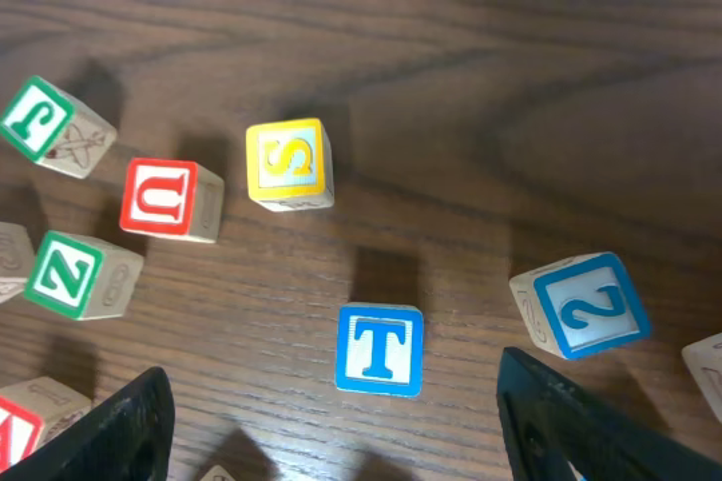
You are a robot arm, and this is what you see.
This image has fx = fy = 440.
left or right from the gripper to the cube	left
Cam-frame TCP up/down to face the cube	down
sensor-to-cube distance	17.2 cm
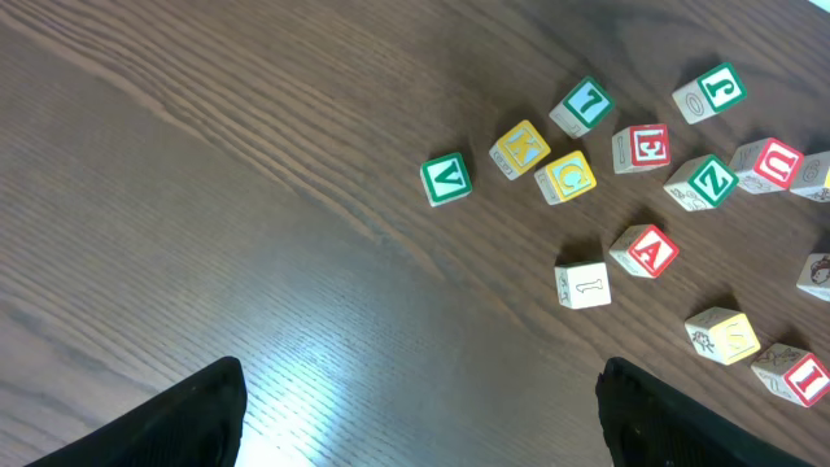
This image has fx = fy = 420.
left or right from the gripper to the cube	right
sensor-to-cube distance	30.6 cm
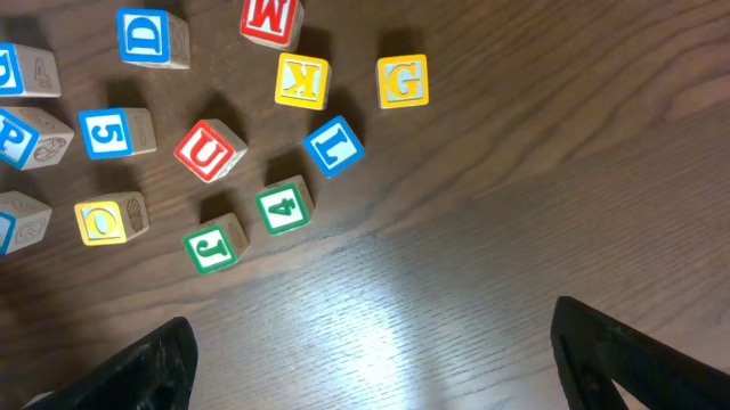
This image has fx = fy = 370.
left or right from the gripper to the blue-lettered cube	left
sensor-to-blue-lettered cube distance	23.8 cm
